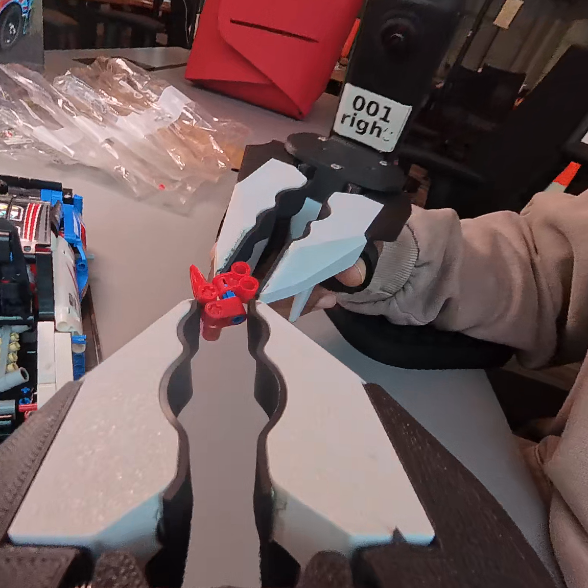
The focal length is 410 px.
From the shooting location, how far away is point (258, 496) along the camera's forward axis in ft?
0.649

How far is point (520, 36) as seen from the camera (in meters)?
5.941

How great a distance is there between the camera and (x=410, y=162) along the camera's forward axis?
1069 millimetres

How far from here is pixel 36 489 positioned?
0.197ft

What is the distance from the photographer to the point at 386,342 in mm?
353

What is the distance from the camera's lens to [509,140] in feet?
4.302

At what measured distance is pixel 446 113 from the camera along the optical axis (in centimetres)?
442.5

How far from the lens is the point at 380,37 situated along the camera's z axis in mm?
234

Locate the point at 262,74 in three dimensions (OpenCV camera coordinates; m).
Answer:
(-0.082, -0.449, 0.929)

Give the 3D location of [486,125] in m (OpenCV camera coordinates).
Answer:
(1.616, -1.426, 4.224)

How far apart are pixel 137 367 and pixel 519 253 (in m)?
0.350

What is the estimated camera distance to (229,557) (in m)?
0.176

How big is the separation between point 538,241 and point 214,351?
0.918 ft

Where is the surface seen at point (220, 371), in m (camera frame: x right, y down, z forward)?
(-0.055, 0.057, 0.281)
